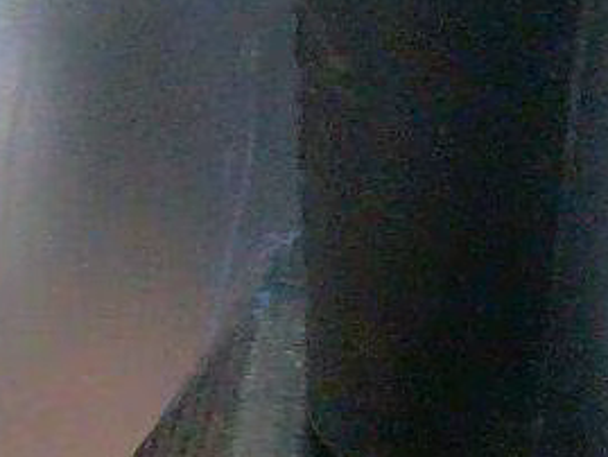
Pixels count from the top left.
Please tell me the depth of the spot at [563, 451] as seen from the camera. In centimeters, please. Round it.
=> approx. 6cm
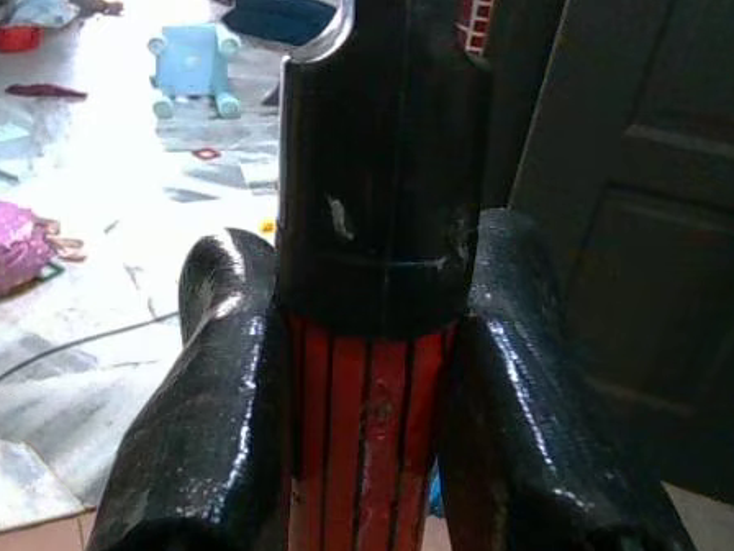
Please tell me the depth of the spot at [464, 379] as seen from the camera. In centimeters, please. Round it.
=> approx. 8cm
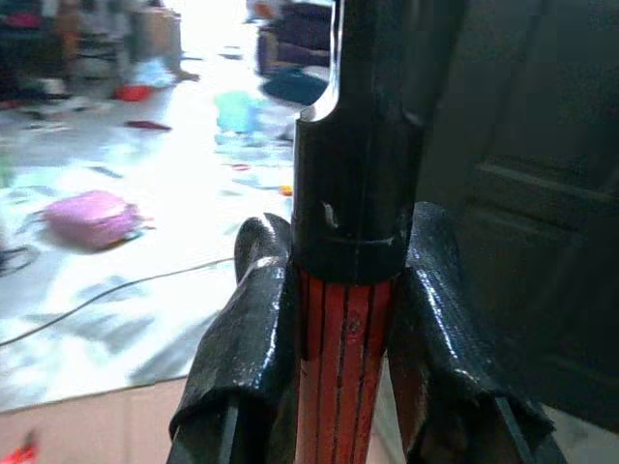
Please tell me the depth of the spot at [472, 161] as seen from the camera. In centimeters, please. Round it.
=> approx. 86cm
